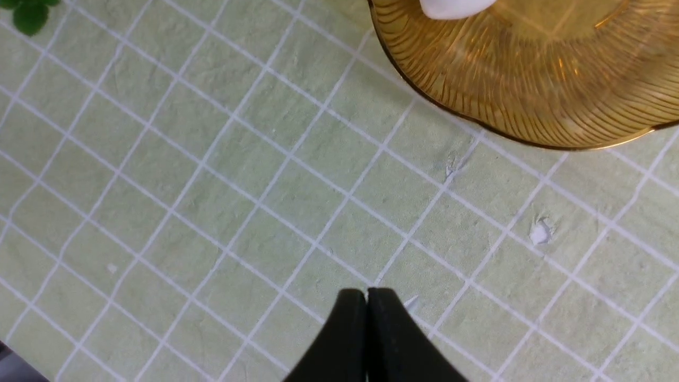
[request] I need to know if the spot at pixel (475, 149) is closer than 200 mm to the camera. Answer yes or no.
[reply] no
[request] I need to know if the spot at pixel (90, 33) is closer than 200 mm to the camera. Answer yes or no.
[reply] no
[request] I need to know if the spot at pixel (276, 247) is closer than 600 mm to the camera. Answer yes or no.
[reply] yes
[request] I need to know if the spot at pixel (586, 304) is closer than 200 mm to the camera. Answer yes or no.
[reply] no
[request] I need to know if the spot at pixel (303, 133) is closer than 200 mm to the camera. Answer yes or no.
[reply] no
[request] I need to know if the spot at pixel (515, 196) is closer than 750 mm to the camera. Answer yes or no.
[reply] yes
